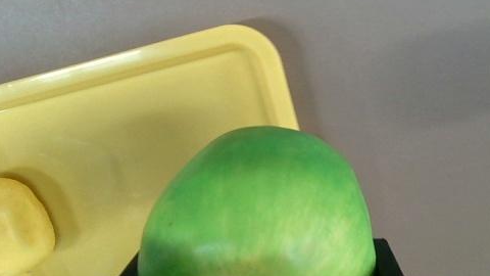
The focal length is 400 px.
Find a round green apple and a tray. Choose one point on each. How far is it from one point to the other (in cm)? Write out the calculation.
Round green apple: at (256, 260), depth ≈ 10.6 cm
Tray: at (96, 134), depth ≈ 35.3 cm
Gap across the image ≈ 16.7 cm
Depth gap = 35.3 - 10.6 = 24.7 cm
Total distance = √(gap across the image² + depth gap²) = √(16.7² + 24.7²) = 29.8 cm
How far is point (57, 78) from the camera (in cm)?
31.4
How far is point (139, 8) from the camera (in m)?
0.32
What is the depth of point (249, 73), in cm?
33.3
